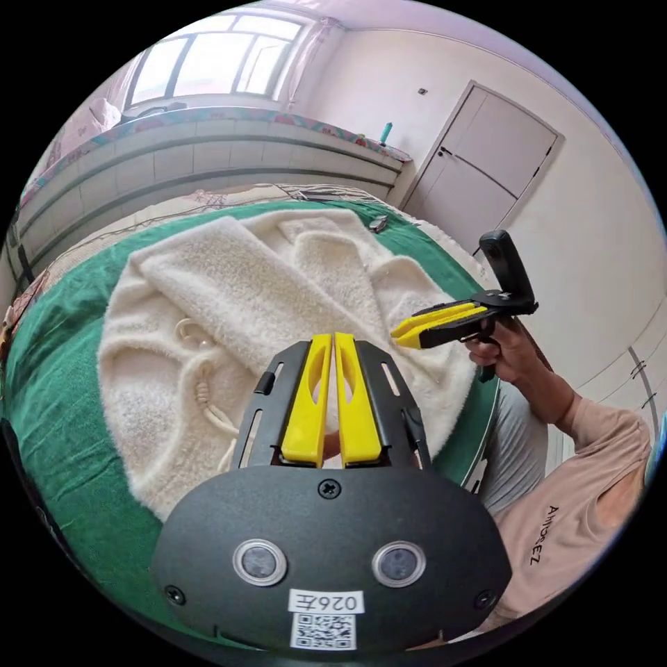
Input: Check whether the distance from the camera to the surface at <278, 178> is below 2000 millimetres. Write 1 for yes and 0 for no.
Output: 1
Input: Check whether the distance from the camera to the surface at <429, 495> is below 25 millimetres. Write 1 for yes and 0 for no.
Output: 0
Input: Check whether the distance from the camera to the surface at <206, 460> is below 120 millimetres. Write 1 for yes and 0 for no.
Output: 0
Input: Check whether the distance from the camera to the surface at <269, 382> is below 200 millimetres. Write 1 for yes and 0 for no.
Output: 1
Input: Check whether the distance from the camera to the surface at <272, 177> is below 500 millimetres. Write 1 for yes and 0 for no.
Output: 0
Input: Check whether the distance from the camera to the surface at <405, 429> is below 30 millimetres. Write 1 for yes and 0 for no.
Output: 0
